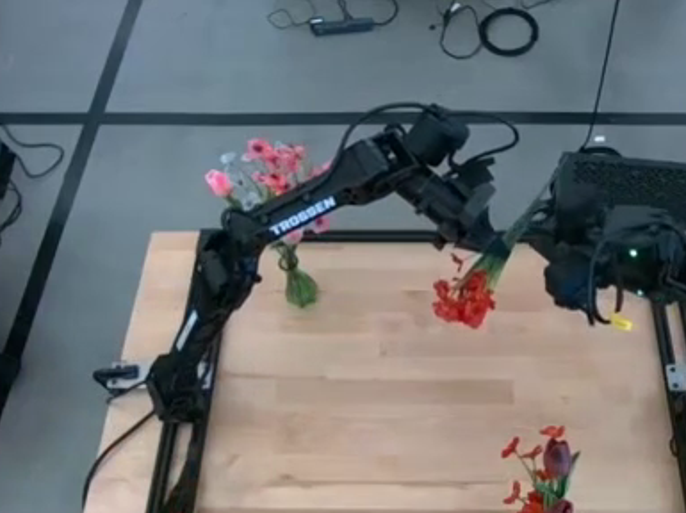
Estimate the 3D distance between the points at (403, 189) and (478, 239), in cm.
12.6
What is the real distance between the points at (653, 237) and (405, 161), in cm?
32.6
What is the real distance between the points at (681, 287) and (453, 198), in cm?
32.1
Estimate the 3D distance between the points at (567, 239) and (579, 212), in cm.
4.5
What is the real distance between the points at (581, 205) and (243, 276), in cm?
44.3
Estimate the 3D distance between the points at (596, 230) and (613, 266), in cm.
7.0
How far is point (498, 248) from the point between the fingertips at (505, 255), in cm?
1.9
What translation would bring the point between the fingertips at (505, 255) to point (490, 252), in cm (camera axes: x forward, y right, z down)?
-1.2, -2.2, -0.4
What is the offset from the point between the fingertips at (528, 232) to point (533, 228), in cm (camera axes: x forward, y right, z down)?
-2.7, 0.3, -0.1
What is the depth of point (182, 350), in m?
0.860
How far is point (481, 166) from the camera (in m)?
0.811
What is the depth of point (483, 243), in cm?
80.7
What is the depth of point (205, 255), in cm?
76.9
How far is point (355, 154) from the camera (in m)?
0.739
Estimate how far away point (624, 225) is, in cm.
64.5
